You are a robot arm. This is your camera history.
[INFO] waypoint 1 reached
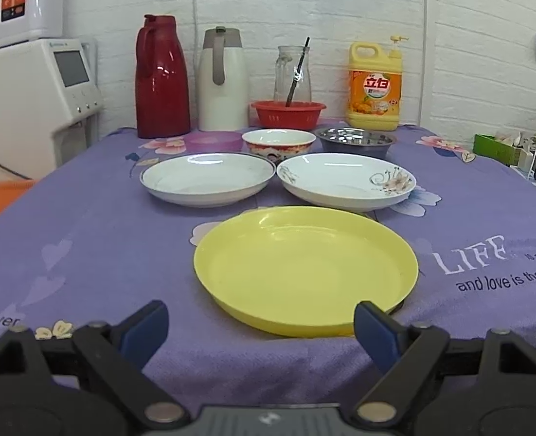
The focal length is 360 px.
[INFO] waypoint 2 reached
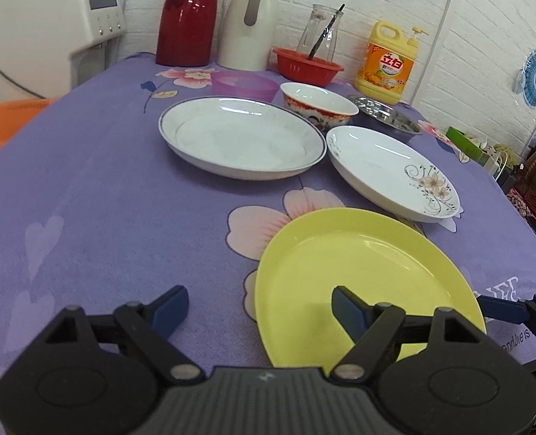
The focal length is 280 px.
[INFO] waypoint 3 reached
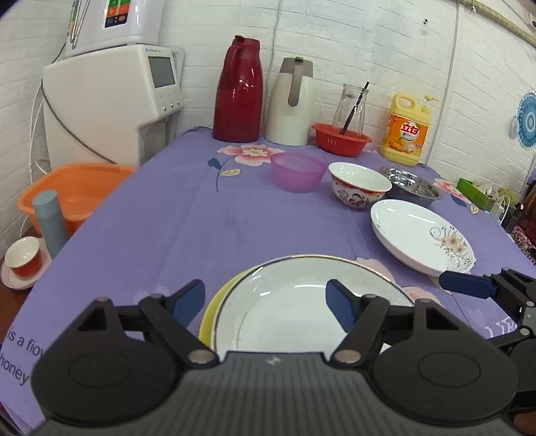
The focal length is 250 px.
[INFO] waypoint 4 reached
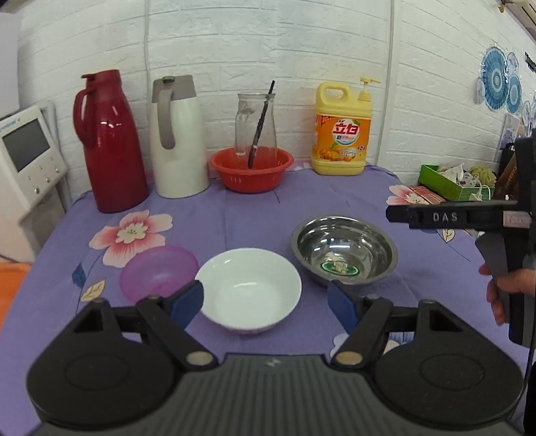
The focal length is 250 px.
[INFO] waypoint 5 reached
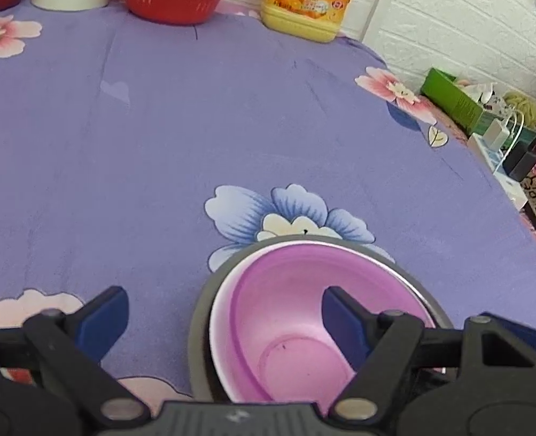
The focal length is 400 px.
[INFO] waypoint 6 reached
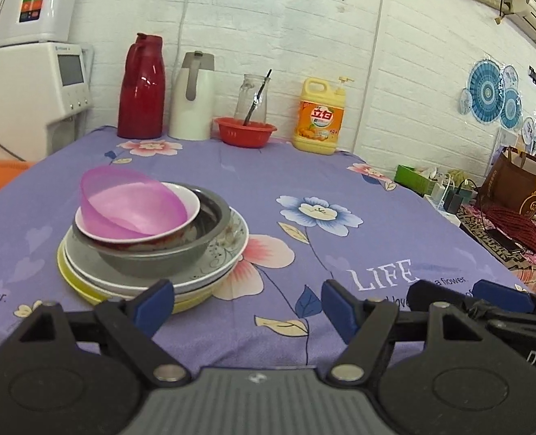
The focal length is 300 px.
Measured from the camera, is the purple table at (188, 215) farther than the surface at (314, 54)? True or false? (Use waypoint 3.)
False.
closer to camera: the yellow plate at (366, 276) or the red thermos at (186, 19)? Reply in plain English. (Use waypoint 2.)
Comparing the yellow plate at (366, 276) and the red thermos at (186, 19), the smaller distance from the camera belongs to the yellow plate.
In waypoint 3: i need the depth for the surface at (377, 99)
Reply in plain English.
In camera coordinates, the surface at (377, 99) has a depth of 742 millimeters.
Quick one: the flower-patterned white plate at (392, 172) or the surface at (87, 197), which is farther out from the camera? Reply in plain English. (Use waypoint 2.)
When the surface at (87, 197) and the flower-patterned white plate at (392, 172) are compared by camera distance, the farther is the flower-patterned white plate at (392, 172).
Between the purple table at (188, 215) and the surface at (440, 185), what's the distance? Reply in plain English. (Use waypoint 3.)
distance from the purple table at (188, 215) to the surface at (440, 185) is roughly 706 millimeters
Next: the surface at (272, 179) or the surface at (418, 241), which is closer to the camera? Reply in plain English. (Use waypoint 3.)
Between the surface at (418, 241) and the surface at (272, 179), the nearer to the camera turns out to be the surface at (418, 241).
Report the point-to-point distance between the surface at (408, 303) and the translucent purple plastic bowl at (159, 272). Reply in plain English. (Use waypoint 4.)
As the crow flies, the surface at (408, 303) to the translucent purple plastic bowl at (159, 272) is 338 millimeters.
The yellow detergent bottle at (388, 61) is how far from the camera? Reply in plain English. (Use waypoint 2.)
From the lens, the yellow detergent bottle at (388, 61) is about 634 millimeters away.
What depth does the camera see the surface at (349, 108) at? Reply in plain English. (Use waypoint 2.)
Along the camera's viewing axis, the surface at (349, 108) is 372 millimeters out.
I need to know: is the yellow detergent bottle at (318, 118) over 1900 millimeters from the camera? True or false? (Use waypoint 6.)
False.
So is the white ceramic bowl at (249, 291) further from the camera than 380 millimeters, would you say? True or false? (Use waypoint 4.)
False.
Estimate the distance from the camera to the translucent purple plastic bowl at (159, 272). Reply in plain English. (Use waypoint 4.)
Relative to the camera, the translucent purple plastic bowl at (159, 272) sits at a depth of 318 millimeters.
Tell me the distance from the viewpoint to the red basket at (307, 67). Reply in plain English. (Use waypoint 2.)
The camera is separated from the red basket at (307, 67) by 575 millimeters.
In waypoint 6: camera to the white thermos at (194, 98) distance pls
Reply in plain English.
From the look of it, the white thermos at (194, 98) is 743 millimeters from the camera.
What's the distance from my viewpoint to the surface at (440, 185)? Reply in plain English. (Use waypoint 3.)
From the lens, the surface at (440, 185) is about 638 millimeters away.
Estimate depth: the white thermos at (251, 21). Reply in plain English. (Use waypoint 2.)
The distance from the camera to the white thermos at (251, 21) comes out to 498 millimeters.
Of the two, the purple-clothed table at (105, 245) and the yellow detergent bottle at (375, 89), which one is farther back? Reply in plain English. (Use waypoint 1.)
Of the purple-clothed table at (105, 245) and the yellow detergent bottle at (375, 89), the camera is farther from the yellow detergent bottle.
